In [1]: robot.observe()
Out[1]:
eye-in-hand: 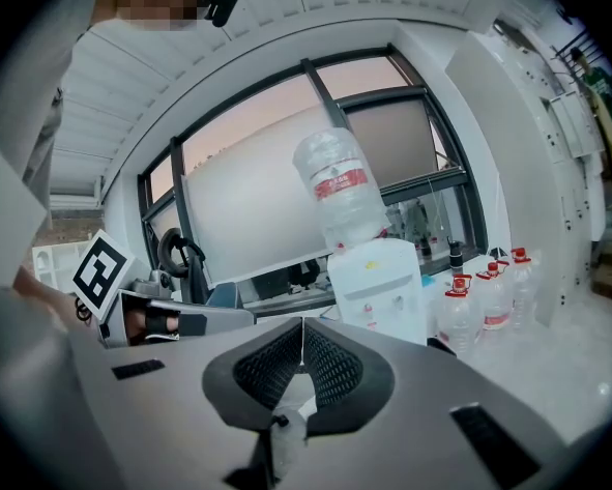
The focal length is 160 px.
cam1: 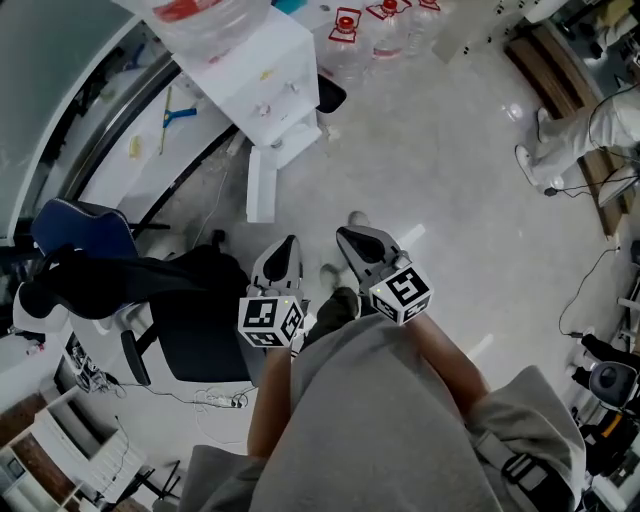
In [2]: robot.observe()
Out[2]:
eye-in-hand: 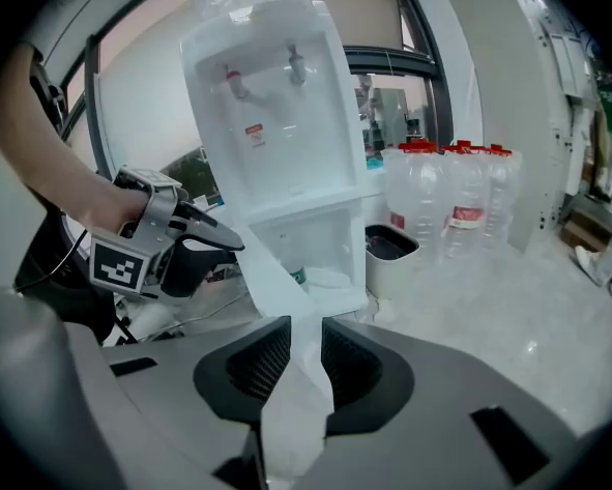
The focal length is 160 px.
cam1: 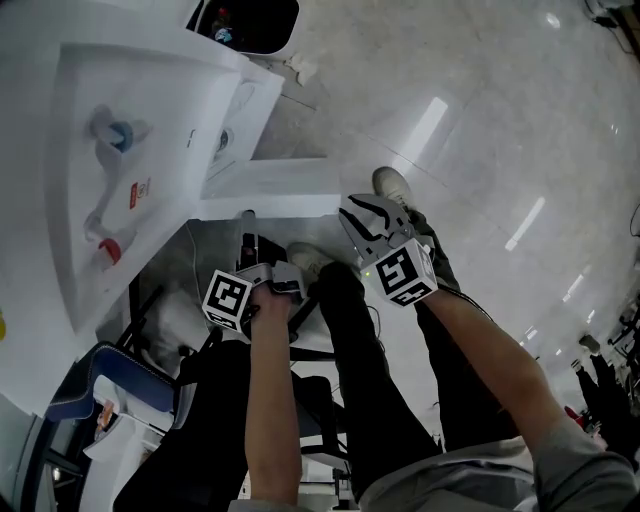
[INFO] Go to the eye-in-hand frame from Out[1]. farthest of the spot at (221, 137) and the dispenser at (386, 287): spot at (221, 137)
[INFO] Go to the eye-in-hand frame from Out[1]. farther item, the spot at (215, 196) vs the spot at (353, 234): spot at (215, 196)
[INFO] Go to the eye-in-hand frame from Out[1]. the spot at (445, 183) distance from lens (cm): 91.8
